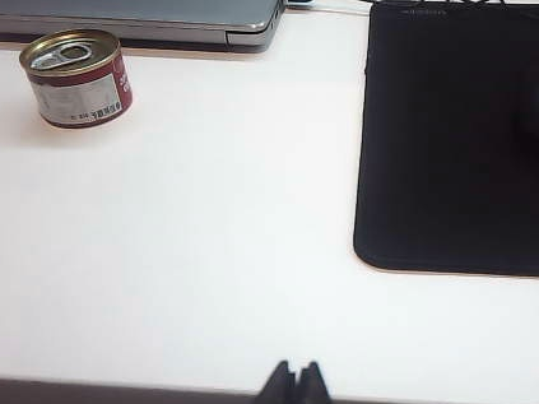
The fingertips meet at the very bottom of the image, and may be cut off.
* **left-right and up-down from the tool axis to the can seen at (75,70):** Left: 15 centimeters, down: 4 centimeters.
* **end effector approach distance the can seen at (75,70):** 24 centimeters.
